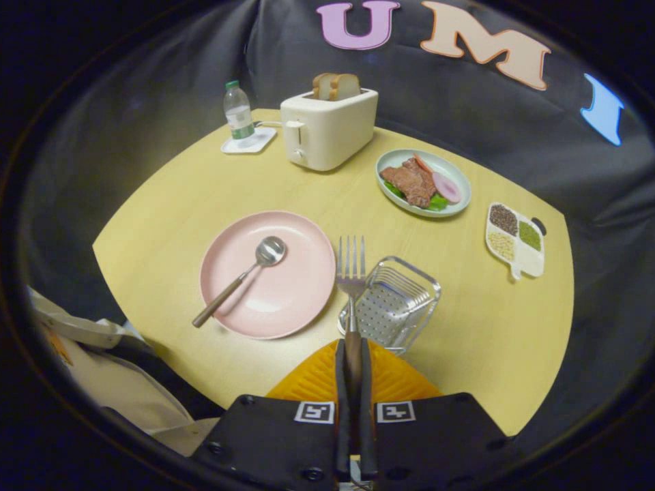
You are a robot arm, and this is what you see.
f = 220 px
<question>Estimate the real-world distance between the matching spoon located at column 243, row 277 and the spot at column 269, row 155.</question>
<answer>Around 35.9 centimeters</answer>
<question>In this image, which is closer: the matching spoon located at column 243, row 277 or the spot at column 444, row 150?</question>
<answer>The matching spoon located at column 243, row 277</answer>
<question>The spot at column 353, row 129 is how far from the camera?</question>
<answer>Around 39.1 centimeters</answer>
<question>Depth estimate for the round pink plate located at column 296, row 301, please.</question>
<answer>Around 30.0 centimeters</answer>
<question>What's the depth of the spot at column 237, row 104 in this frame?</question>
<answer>Around 39.2 centimeters</answer>
